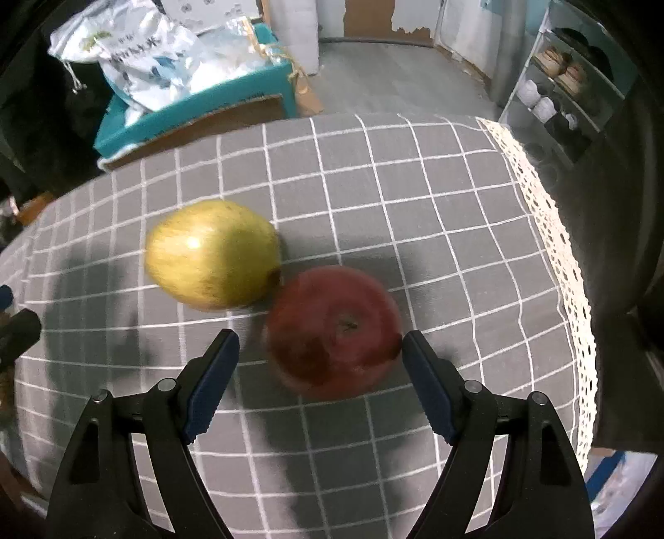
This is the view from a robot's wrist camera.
Need depth of the yellow pear at pixel (213,255) from the camera.
Answer: 115 mm
How wide should I open the fingers to get around the red apple at pixel (332,328)?
Answer: 60 mm
Now determine: the grey checked tablecloth at pixel (414,195) or the red apple at pixel (332,328), which is farther from the camera?
Answer: the grey checked tablecloth
